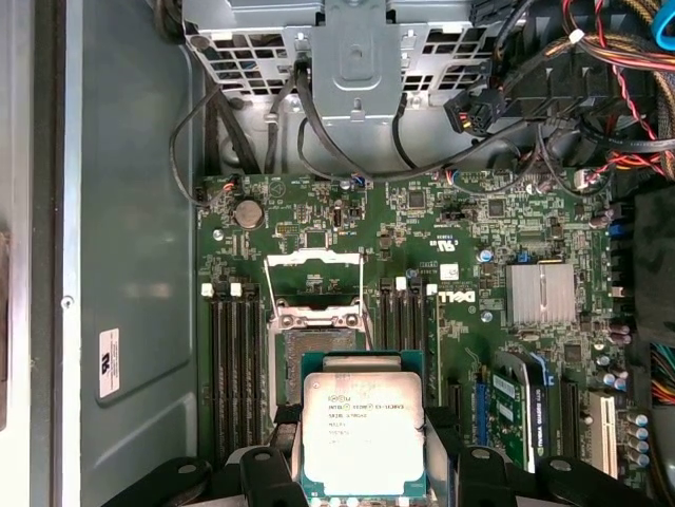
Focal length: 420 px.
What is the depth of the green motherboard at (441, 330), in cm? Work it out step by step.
Physical size: about 29.8 cm
Endpoints: (197, 330), (608, 330)
Size in pixels = 608 - 197 = 411 px
Distance from the camera = focal length * physical size / size in pixels = 420 * 29.8 / 411 = 30.5 cm
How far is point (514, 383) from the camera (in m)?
0.240
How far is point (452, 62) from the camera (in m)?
0.274
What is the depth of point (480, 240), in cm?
30.3
